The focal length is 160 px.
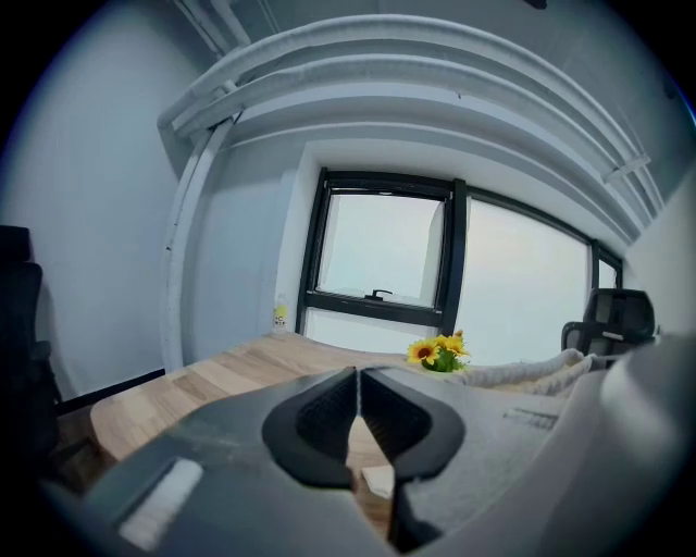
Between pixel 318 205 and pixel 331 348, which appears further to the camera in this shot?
pixel 318 205

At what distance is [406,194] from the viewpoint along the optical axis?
3.104 ft

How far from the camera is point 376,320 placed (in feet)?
3.312

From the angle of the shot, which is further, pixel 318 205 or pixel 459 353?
pixel 318 205

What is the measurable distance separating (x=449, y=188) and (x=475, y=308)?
79.2cm

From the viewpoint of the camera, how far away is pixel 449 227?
88.8 centimetres

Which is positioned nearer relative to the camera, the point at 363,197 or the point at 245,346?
the point at 245,346

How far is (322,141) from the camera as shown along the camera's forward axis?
739 millimetres

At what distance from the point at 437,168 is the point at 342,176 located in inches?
24.38

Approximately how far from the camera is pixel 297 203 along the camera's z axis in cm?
82.2

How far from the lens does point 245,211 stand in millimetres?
820

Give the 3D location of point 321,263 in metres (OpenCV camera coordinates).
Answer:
(-0.203, -0.123, 1.078)

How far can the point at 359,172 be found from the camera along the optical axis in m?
0.989

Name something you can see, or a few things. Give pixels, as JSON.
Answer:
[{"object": "bag", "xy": [539, 373]}]

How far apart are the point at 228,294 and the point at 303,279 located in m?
0.464

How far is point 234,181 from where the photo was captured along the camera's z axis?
849 millimetres

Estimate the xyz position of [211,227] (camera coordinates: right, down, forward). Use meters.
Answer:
(-0.942, -0.366, 0.873)

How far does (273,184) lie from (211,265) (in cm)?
64.6
